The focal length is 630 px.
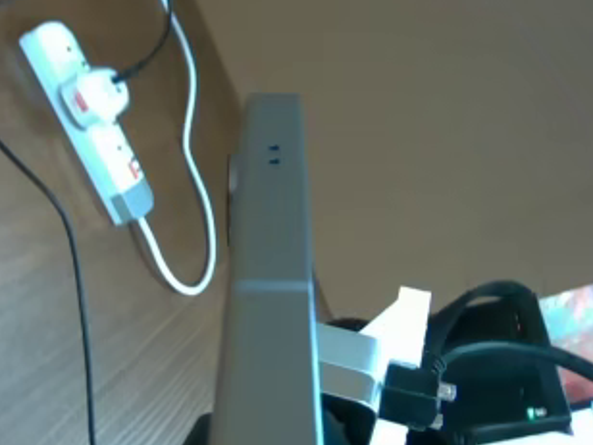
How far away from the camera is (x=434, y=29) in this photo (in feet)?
2.90

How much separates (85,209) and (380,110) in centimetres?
50.5

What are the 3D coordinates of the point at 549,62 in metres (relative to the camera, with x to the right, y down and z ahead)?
(0.340, -0.215, 0.858)

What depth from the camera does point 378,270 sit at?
1013 millimetres

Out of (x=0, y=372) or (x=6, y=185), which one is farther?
(x=6, y=185)

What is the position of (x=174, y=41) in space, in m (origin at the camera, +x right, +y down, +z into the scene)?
(-0.167, -0.247, 0.845)

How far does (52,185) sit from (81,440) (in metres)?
0.22

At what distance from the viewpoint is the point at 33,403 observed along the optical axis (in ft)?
1.51

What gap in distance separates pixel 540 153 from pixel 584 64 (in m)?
0.13

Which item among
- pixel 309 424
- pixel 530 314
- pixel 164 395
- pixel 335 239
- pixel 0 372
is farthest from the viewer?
pixel 335 239

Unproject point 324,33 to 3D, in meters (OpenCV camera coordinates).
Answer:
(0.040, -0.278, 0.925)

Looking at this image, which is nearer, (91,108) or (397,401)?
(397,401)

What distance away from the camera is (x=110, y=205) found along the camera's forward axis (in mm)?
608

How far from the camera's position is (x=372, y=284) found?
1021 millimetres

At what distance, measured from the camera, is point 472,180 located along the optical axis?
36.86 inches

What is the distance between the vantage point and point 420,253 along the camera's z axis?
3.244 ft

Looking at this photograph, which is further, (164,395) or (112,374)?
(164,395)

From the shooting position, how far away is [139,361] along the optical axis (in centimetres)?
58.3

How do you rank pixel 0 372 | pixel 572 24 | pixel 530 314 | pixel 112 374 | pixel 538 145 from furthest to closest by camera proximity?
pixel 538 145, pixel 572 24, pixel 112 374, pixel 0 372, pixel 530 314

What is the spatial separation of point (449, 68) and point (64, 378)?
663 mm

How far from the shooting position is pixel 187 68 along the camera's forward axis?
2.800ft

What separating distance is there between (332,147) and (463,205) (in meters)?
0.22

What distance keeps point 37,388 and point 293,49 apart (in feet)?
2.11
